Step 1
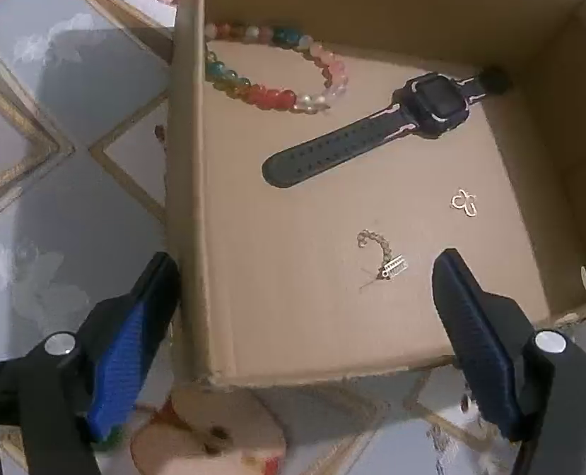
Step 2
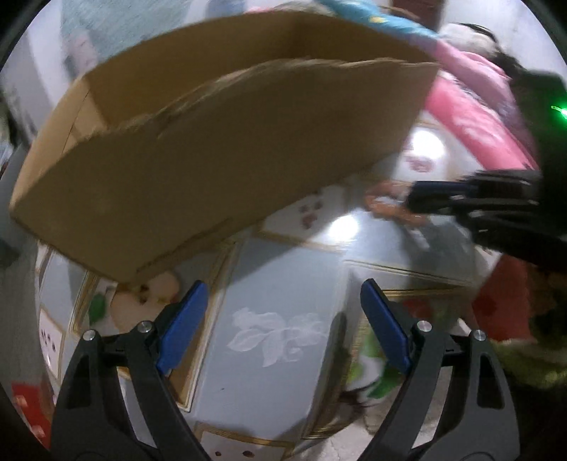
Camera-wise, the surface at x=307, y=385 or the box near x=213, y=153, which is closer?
The box near x=213, y=153
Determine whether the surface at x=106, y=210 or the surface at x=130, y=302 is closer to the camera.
The surface at x=106, y=210
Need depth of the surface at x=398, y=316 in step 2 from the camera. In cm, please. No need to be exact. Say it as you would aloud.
Eight centimetres
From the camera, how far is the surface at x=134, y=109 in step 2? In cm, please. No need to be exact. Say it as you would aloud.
Nineteen centimetres
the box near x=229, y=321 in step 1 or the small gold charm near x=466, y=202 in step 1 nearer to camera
The box
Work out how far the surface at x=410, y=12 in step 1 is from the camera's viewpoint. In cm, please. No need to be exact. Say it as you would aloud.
Twenty-six centimetres
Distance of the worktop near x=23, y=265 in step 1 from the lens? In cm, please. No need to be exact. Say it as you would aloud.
Eighteen centimetres
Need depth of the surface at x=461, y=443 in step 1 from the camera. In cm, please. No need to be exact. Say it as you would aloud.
Twenty-one centimetres
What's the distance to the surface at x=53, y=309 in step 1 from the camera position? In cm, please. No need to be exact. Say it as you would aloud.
Eighteen centimetres
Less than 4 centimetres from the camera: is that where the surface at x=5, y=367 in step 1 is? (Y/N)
N
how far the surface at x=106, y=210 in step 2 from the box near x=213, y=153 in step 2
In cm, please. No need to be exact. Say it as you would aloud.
Five centimetres
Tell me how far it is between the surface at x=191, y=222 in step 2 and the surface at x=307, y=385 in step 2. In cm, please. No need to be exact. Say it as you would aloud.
Twelve centimetres
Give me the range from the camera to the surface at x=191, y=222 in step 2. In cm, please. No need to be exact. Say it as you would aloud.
Eleven centimetres
